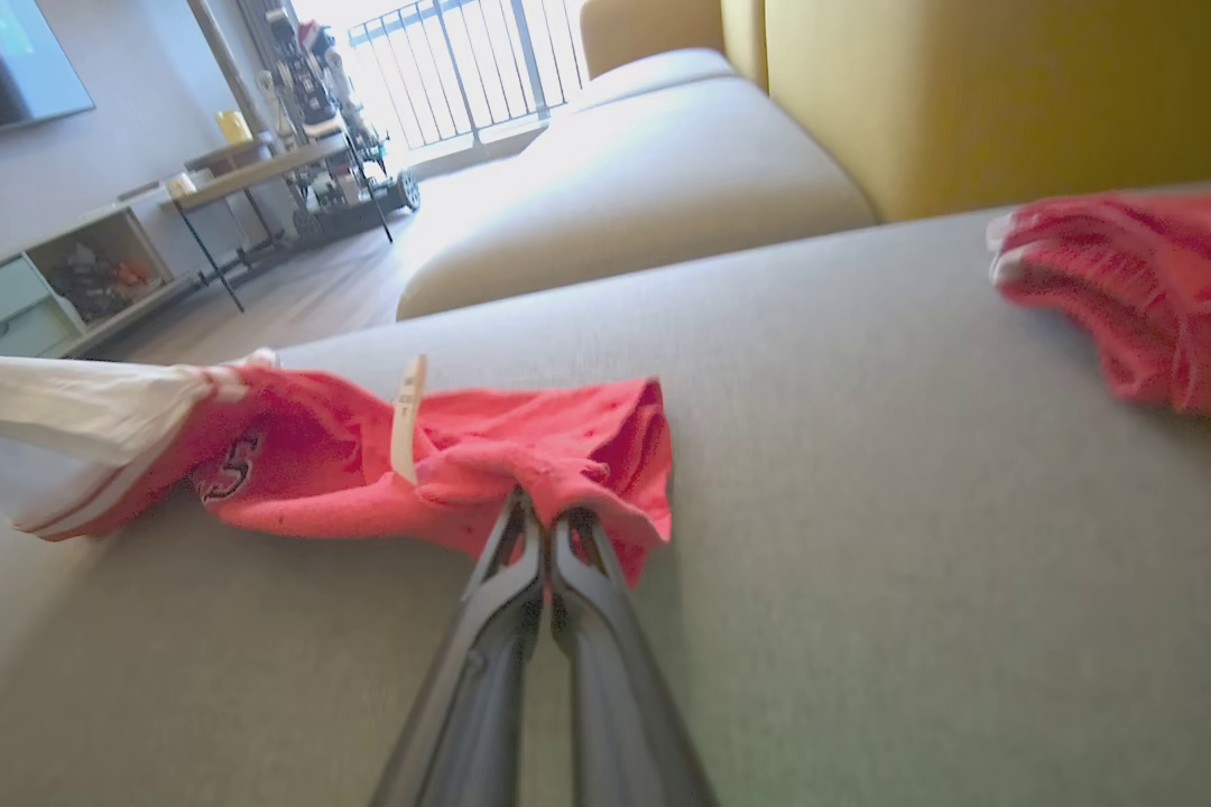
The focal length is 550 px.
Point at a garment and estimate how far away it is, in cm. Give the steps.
Position in the image: (1125, 259)
Endpoints: (1123, 193), (1123, 397)
Span in pixels = 397 - 193 = 204 px
Actual span ≈ 7.0 cm
Distance from the camera = focal length · actual span / span in pixels = 550 · 7.0 / 204 = 18.9 cm
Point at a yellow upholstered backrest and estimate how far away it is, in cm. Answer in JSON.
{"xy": [980, 102], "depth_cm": 44.3}
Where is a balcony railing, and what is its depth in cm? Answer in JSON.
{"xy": [467, 63], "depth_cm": 356.8}
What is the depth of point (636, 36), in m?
2.395
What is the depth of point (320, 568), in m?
0.241
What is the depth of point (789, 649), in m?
0.160
